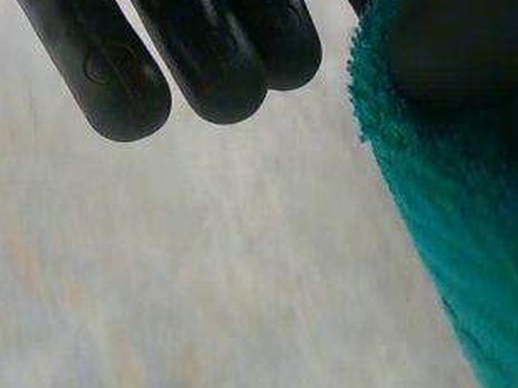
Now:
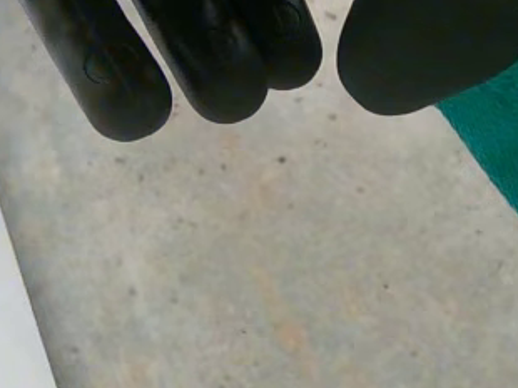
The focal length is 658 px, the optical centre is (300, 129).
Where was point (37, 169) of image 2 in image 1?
out of view
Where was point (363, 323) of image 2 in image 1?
[88, 251]
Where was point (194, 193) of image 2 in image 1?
out of view
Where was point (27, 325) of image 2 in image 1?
out of view
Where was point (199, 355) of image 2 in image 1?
out of view
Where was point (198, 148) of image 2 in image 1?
out of view
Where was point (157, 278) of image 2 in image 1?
out of view
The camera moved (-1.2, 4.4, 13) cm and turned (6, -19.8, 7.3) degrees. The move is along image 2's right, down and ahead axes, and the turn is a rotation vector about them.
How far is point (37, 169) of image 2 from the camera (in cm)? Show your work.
In image 1: out of view, so can't triangulate
Depth by eye ≈ 73.1 cm
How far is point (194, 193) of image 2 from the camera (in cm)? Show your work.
In image 1: out of view, so can't triangulate
Depth by eye ≈ 66.5 cm
